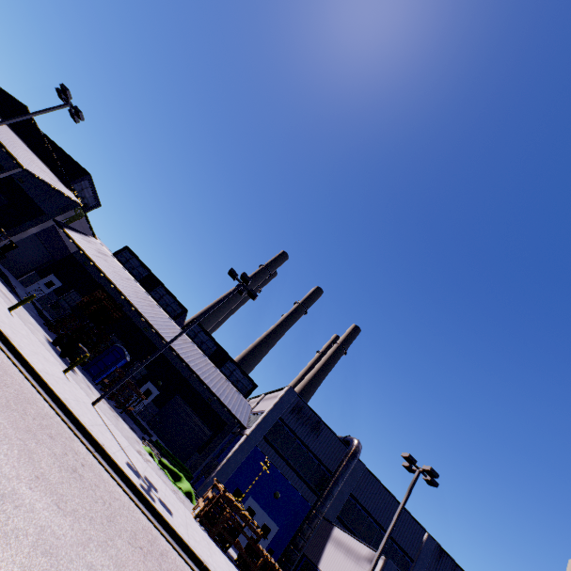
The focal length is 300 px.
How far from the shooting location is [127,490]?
374 inches

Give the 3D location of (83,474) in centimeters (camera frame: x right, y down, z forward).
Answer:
(-515, 483, 769)

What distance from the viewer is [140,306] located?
2649 cm

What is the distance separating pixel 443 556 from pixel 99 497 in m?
29.0

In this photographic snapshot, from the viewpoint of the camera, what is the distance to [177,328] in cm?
3068

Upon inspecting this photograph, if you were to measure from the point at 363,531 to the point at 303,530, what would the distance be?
5.64 meters

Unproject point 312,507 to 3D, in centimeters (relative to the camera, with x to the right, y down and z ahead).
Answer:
(197, 1603, 2162)

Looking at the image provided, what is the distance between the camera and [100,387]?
23607 mm

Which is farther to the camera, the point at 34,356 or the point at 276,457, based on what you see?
the point at 276,457

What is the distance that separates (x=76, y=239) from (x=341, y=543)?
30.6 meters

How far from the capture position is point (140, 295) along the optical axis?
29080 millimetres

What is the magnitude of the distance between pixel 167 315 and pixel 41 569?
29.1 meters

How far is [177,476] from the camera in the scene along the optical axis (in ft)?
59.9

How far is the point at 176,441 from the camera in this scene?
27.7m

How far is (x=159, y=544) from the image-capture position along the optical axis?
27.9 ft

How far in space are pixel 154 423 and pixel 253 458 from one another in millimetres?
9046

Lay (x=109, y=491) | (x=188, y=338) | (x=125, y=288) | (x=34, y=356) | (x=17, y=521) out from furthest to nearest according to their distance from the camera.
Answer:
(x=188, y=338), (x=125, y=288), (x=34, y=356), (x=109, y=491), (x=17, y=521)

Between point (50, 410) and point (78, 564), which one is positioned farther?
point (50, 410)

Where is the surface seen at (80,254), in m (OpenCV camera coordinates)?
(-21.17, -3.15, 31.28)

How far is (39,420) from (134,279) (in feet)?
89.9

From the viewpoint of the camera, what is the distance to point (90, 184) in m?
30.2

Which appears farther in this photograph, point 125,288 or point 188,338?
point 188,338

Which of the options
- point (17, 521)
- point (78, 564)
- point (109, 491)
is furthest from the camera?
point (109, 491)
